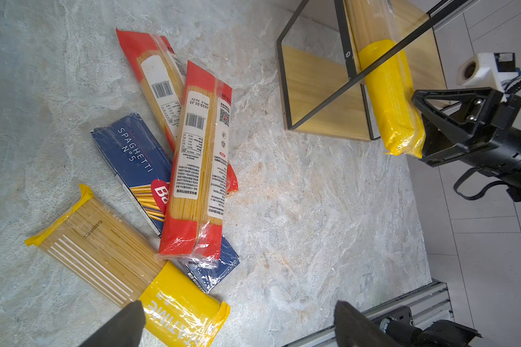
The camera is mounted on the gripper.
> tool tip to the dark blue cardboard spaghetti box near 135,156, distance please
Approximately 26.2 cm.
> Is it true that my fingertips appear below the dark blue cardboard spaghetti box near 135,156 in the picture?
Yes.
